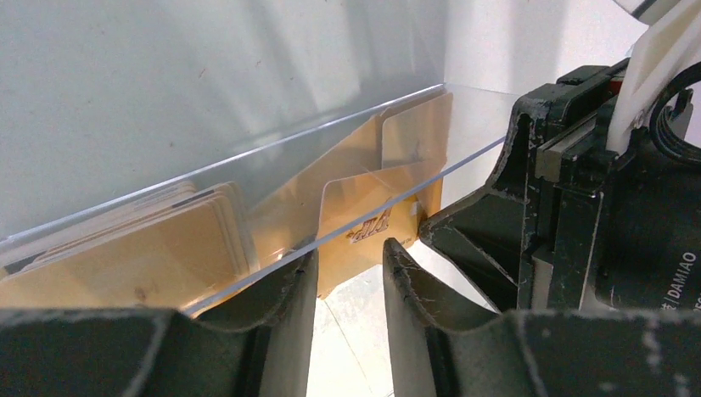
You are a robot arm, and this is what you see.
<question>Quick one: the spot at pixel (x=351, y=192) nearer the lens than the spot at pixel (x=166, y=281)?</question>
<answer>no</answer>
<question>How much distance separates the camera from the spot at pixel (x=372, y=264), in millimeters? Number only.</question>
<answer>202</answer>
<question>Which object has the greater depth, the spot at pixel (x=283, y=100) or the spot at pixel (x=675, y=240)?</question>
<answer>spot at pixel (x=283, y=100)</answer>
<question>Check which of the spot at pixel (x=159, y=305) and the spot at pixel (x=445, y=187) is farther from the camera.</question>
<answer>spot at pixel (x=445, y=187)</answer>
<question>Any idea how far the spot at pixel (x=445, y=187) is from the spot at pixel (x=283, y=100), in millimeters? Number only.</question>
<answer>131</answer>
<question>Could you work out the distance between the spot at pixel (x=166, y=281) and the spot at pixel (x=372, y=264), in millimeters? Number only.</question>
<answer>107</answer>
